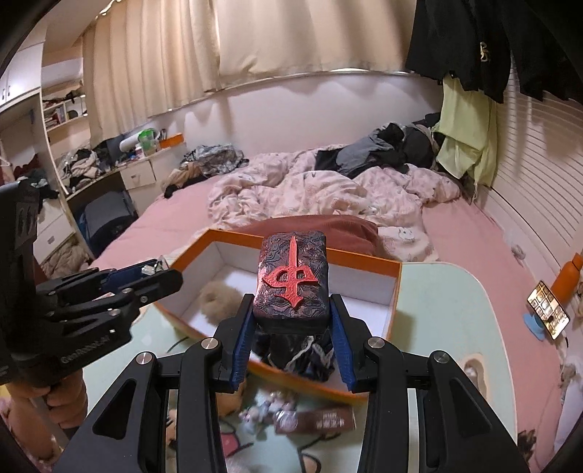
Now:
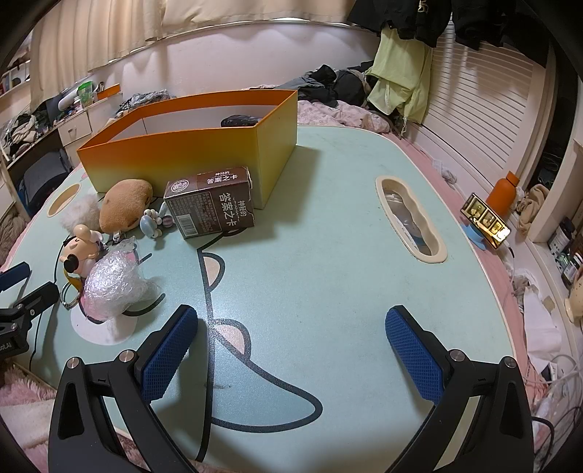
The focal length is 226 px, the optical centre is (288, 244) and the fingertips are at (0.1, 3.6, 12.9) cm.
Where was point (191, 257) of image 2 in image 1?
[292, 454]
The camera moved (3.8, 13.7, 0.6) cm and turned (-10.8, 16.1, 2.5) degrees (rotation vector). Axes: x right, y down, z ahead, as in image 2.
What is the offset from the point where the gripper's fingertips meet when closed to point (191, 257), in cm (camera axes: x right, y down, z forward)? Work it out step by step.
Match in image 1: (292, 454)
Lens distortion: too large to triangulate
Depth: about 14.2 cm
Right of the camera: about -6.6 cm
Down from the camera: about 0.9 cm
Offset = (right, down, depth) - fingertips = (-6.6, 0.9, 14.2) - (0.1, 3.6, 12.9) = (-6.7, -2.7, 1.3) cm
Between the fingers? no
